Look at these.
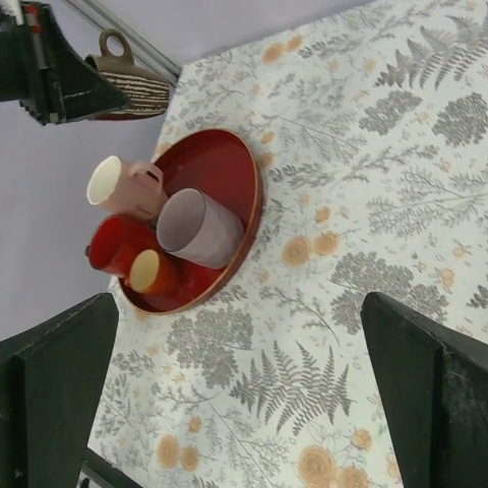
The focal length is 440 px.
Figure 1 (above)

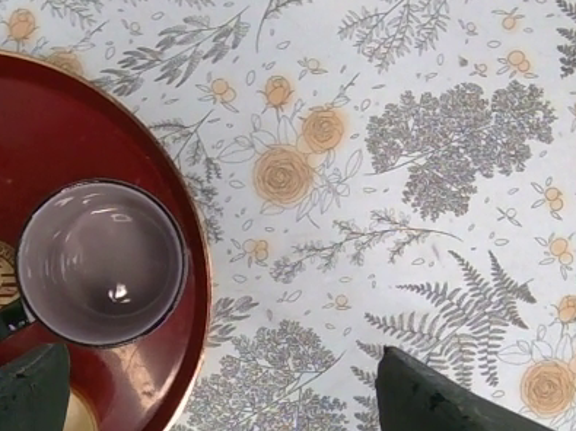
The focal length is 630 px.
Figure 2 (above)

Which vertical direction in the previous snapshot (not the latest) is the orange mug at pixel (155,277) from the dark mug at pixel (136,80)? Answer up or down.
down
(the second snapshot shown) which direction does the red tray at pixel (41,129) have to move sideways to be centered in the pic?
right
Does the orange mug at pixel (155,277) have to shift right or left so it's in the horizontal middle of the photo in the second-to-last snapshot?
right
